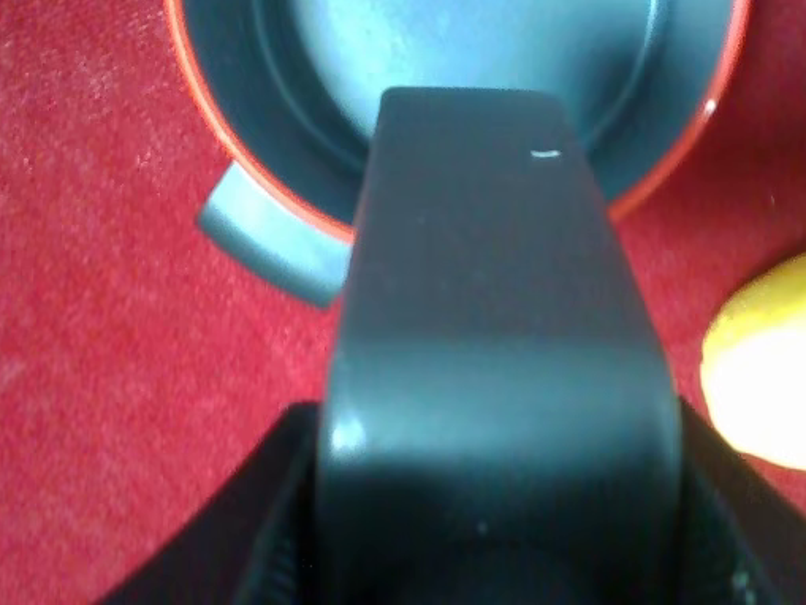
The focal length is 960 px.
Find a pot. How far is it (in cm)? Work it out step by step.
Location: (702, 97)
Endpoints: (186, 75), (729, 75)
Apparent size = 729 - 186 = 543 px
Real size: about 13.7 cm
Depth = focal length * real size / apparent size = 960 * 13.7 / 543 = 24.2 cm
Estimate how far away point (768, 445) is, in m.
0.291
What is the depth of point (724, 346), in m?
0.294
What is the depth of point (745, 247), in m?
0.324
